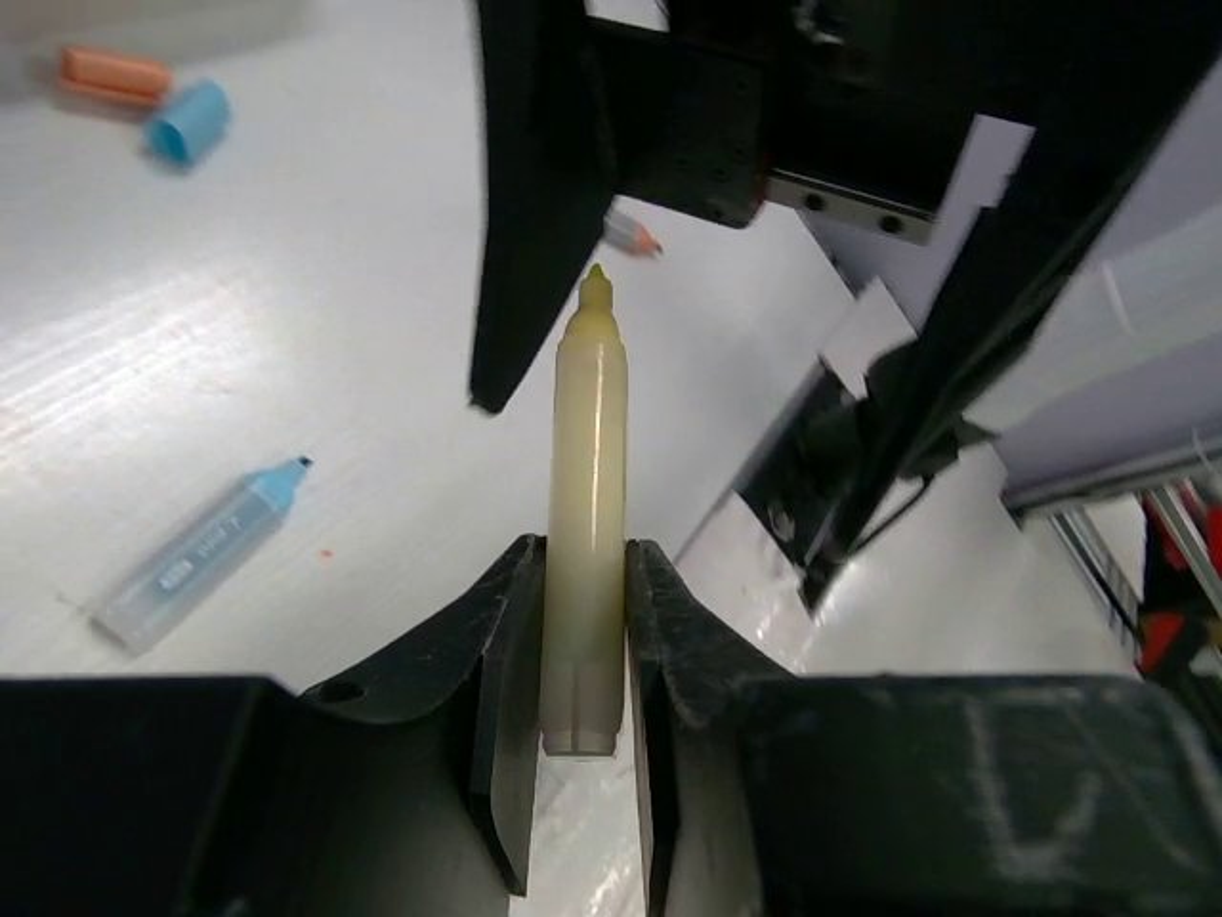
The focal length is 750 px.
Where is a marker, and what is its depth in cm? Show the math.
Pixel: (193, 564)
Edges: (115, 638), (304, 457)
Apparent size = sqrt((304 - 115)^2 + (638 - 457)^2) = 262 px
Real size: about 10.1 cm
Depth = focal length * real size / apparent size = 750 * 10.1 / 262 = 28.9 cm
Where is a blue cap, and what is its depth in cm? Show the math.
Pixel: (193, 119)
Edges: (161, 153), (223, 91)
Apparent size = sqrt((223 - 161)^2 + (153 - 91)^2) = 88 px
Real size: about 4.2 cm
Depth = focal length * real size / apparent size = 750 * 4.2 / 88 = 35.8 cm
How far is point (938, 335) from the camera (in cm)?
13.6
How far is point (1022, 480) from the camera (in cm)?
81.6
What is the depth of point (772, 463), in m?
0.567
